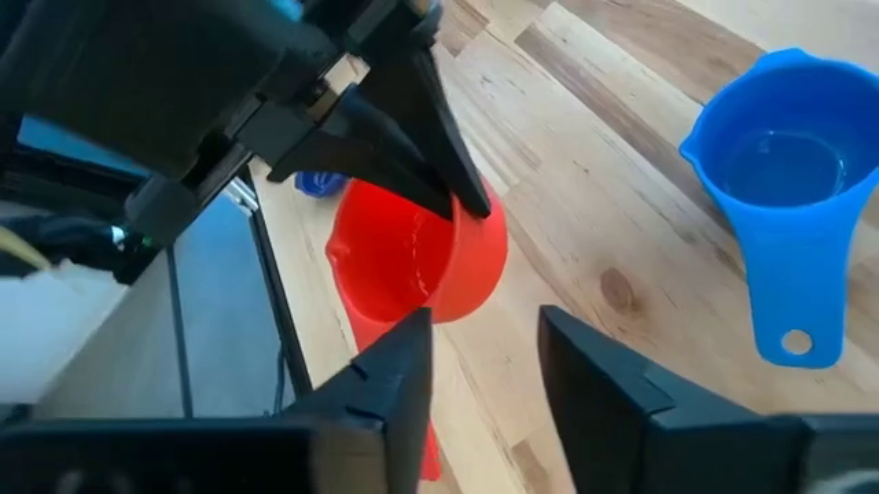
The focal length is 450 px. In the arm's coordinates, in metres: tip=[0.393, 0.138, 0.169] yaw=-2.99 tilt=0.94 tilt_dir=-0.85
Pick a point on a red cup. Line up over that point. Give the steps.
Red cup: pixel (414, 261)
Going straight down, the gripper lands at: (660, 382)
Offset right in the picture ≈ -0.087 m
Offset up in the picture ≈ 0.058 m
Picture right, in the arm's axes = (cos(yaw), sin(yaw)) = (cos(-2.99), sin(-2.99)) = (-0.989, -0.151)
Picture up, in the arm's axes = (-sin(yaw), cos(yaw)) = (0.151, -0.989)
Move = offset right × picture right + offset up × picture up = -0.087 × (-0.989, -0.151) + 0.058 × (0.151, -0.989) = (0.095, -0.044) m
New position = tip + move = (0.393, 0.138) + (0.095, -0.044) = (0.488, 0.094) m
Distance to move = √(0.095² + (-0.044)²) = 0.105 m
Lined up before the move (within 0.02 m)? 0.105 ≥ 0.02, so no
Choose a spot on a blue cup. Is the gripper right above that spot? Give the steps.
Blue cup: pixel (779, 148)
Going straight down, the gripper lands at: (660, 382)
Offset right in the picture ≈ 0.080 m
Offset up in the picture ≈ 0.116 m
Picture right, in the arm's axes = (cos(yaw), sin(yaw)) = (cos(-2.99), sin(-2.99)) = (-0.989, -0.151)
Picture up, in the arm's axes = (-sin(yaw), cos(yaw)) = (0.151, -0.989)
Move = offset right × picture right + offset up × picture up = 0.080 × (-0.989, -0.151) + 0.116 × (0.151, -0.989) = (-0.062, -0.127) m
New position = tip + move = (0.393, 0.138) + (-0.062, -0.127) = (0.331, 0.011) m
Distance to move = √((-0.062)² + (-0.127)²) = 0.141 m
Lined up (within 0.02 m)? 0.141 ≥ 0.02, so no
